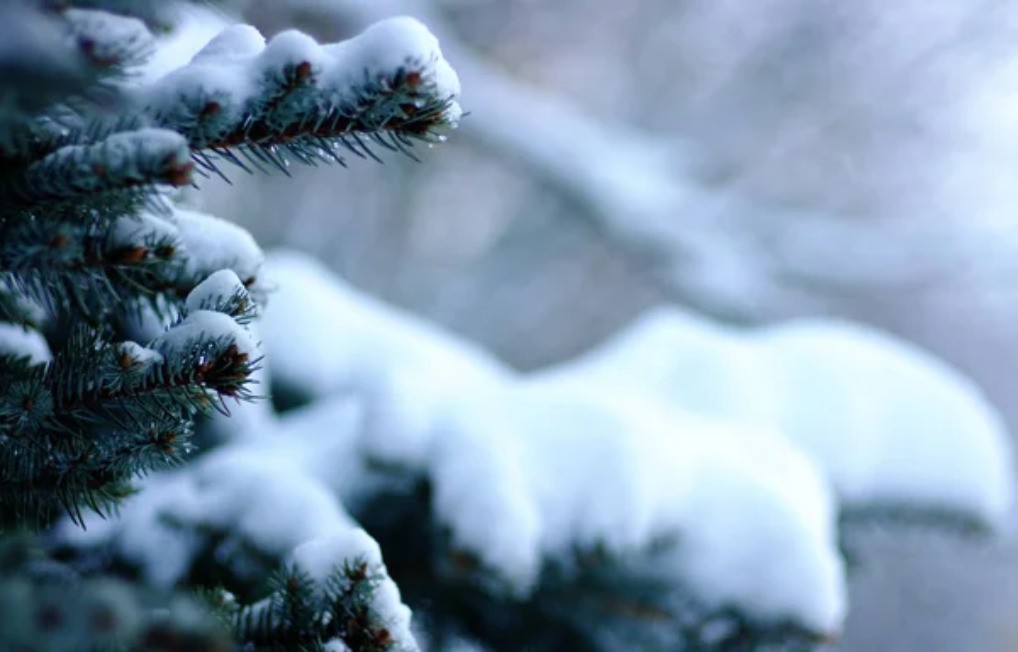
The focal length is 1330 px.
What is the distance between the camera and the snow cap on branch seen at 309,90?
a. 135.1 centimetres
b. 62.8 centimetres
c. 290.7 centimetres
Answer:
b.
